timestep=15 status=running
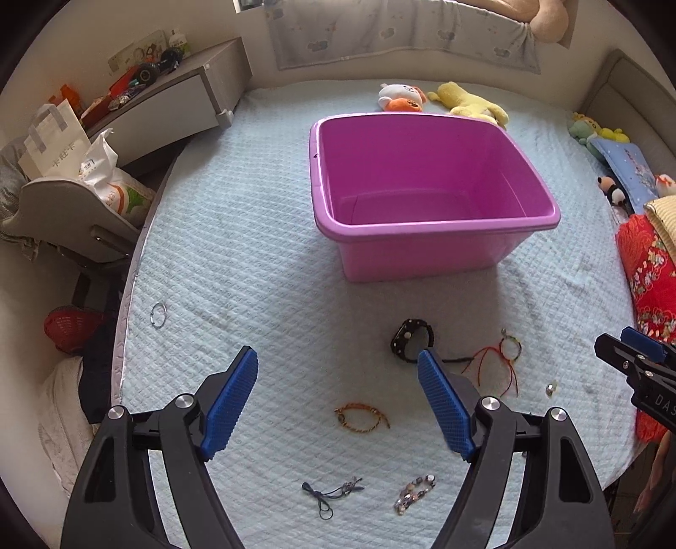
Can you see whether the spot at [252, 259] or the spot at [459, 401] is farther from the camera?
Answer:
the spot at [252, 259]
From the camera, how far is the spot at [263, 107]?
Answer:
730 mm
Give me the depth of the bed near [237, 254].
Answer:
479 mm
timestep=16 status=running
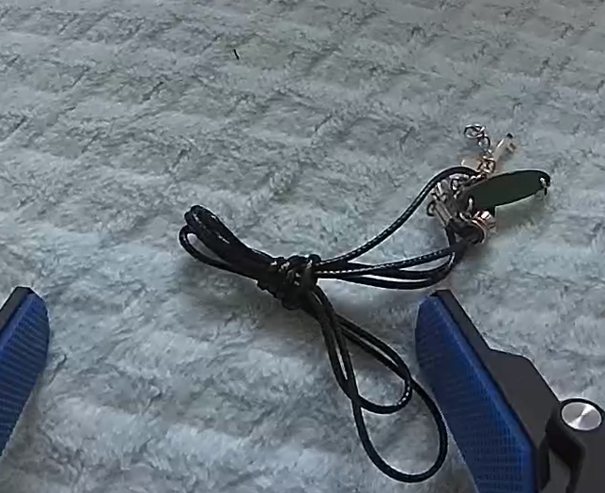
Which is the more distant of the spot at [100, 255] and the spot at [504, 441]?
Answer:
the spot at [100, 255]
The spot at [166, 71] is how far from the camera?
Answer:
145 mm
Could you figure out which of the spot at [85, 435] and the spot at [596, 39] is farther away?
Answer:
the spot at [596, 39]
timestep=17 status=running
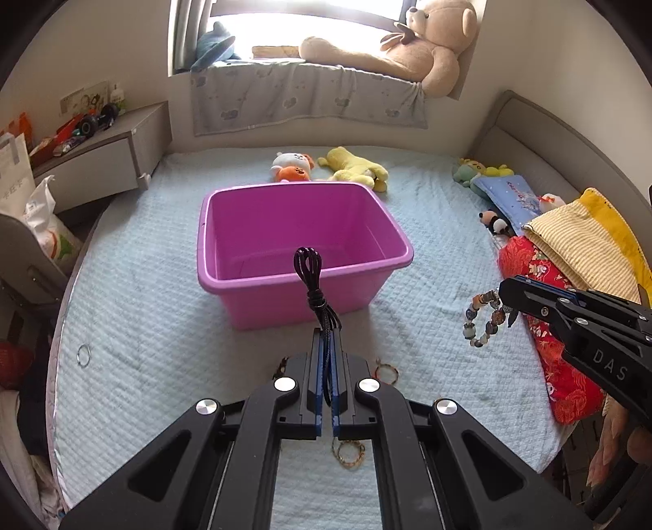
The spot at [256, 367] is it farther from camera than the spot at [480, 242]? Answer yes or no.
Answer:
no
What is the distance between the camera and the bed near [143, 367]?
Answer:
371 mm
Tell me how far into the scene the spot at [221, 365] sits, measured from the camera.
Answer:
420 mm
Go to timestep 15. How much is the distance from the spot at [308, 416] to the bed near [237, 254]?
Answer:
325 mm
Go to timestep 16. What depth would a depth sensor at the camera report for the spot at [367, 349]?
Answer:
122 mm
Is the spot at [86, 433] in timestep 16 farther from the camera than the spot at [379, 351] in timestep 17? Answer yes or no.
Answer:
no
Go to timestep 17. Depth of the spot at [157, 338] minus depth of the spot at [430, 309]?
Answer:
-165 mm
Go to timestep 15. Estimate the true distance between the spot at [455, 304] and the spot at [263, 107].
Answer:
861 mm
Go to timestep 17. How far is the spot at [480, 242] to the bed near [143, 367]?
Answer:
1088 mm
